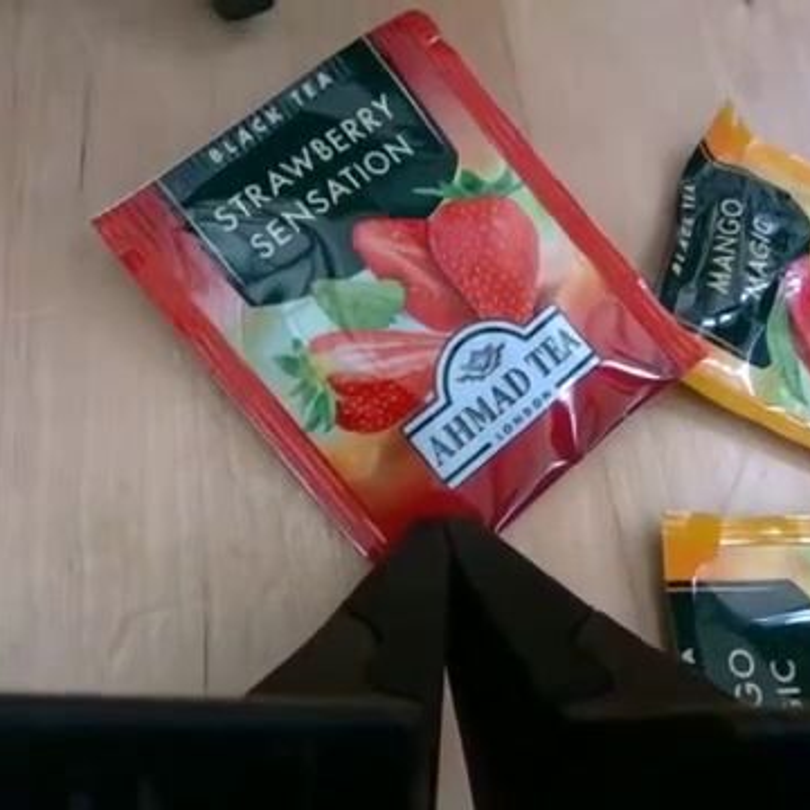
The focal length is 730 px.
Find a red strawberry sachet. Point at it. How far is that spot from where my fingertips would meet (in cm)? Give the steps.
Where the fingertips would meet: pixel (427, 539), depth ~ 11.0 cm
Red strawberry sachet: pixel (430, 329), depth ~ 11.1 cm
Ahead = object depth - fingertip depth = 11.1 - 11.0 = 0.1 cm
Right of the fingertips ~ 0.1 cm
Down from the fingertips ~ -3.1 cm
Distance = sqrt(ahead**2 + right**2 + down**2) = sqrt(0.1**2 + 0.1**2 + (-3.1)**2) = 3.1 cm
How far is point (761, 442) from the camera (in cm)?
12.3
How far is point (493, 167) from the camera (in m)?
0.12
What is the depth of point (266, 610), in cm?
9.7
